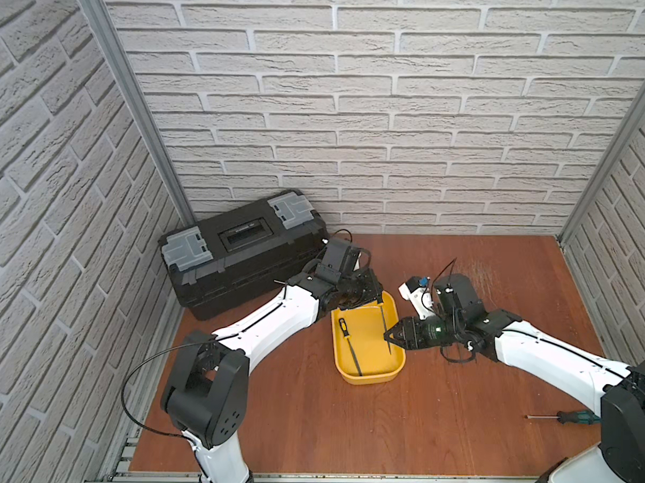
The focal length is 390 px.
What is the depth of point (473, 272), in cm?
114.6
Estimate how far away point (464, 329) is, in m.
0.677
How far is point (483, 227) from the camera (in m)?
1.252
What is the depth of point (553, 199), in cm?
116.3
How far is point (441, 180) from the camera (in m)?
1.116
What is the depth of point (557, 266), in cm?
116.5
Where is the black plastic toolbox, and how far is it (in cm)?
(213, 266), 92.9 cm
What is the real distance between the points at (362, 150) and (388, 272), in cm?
35.4
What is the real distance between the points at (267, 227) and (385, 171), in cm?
36.2
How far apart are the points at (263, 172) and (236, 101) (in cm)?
20.8
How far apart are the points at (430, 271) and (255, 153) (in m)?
0.595
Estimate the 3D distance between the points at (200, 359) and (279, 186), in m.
0.721
